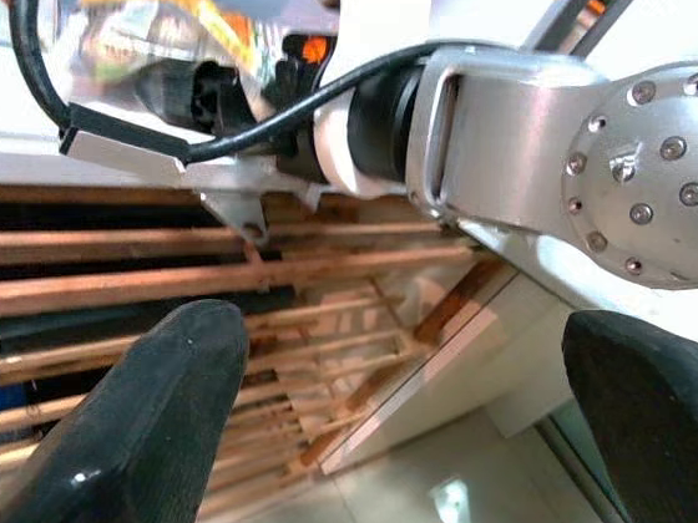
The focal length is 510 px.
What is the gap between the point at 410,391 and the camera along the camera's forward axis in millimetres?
691

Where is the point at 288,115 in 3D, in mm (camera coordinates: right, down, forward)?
(-19, -47, 163)

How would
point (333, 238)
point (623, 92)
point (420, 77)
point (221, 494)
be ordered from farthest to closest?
point (221, 494) > point (333, 238) > point (420, 77) > point (623, 92)

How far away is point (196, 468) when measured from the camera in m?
0.075

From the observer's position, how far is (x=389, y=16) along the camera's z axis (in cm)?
17.2

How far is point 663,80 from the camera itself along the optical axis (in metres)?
0.117

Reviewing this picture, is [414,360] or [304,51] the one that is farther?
[414,360]

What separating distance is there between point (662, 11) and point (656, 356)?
282 millimetres

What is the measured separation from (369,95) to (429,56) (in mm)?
23

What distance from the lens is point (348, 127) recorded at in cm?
18.0

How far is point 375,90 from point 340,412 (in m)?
0.631

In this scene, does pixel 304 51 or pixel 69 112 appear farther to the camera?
pixel 304 51

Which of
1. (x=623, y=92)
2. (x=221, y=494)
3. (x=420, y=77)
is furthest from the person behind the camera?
(x=221, y=494)

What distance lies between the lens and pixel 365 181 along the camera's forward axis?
0.194m

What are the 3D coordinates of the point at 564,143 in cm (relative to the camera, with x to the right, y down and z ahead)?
(6.0, -3.3, 13.8)

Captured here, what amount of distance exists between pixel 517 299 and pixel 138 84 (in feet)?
1.310

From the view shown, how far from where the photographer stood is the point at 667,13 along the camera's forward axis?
270 mm

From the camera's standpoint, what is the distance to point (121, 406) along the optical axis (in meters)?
0.062

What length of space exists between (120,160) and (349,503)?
0.829 metres

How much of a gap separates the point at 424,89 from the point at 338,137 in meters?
0.038

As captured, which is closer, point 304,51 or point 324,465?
point 304,51

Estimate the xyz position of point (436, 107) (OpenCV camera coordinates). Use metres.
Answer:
(0.027, -0.047, 0.155)

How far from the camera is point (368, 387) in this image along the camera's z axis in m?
0.702
